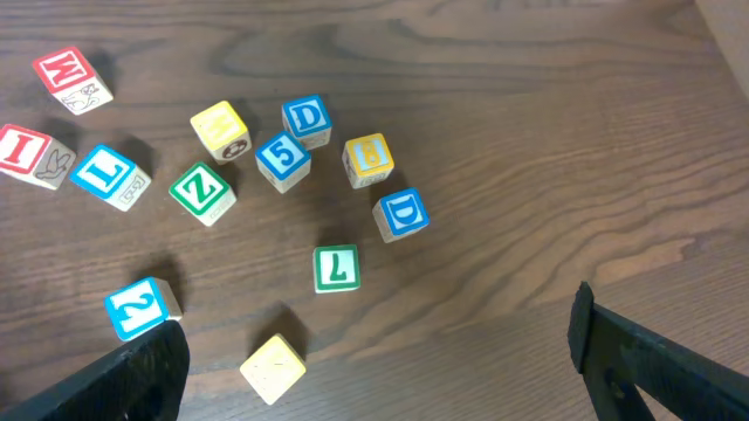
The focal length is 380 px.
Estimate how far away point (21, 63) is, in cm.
28.9
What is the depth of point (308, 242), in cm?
29.5
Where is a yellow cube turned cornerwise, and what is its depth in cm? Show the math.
Location: (272, 368)
Edge pixels: (253, 386), (294, 351)
Size in the image = √((294 - 253)² + (386 - 351)²) = 54 px
True size ≈ 3.2 cm
Depth = focal length × true size / size in the image = 380 × 3.2 / 54 = 22.5 cm
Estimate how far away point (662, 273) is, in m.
0.35
